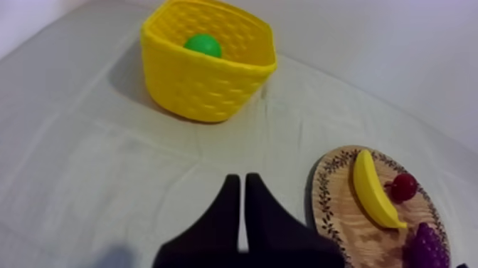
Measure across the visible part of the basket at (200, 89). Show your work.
Actual size ≈ 18.9 cm
Edge pixels: (142, 61), (277, 61)
Size in the image = 277 − 142 = 135 px
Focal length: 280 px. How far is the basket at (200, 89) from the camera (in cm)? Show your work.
Distance = focal length × actual size / size in the image = 280 × 18.9 / 135 = 39.2 cm
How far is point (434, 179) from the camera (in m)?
0.531
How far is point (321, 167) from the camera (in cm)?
42.0
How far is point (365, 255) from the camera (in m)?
0.336
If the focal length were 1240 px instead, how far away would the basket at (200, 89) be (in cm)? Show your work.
Distance = focal length × actual size / size in the image = 1240 × 18.9 / 135 = 173.6 cm
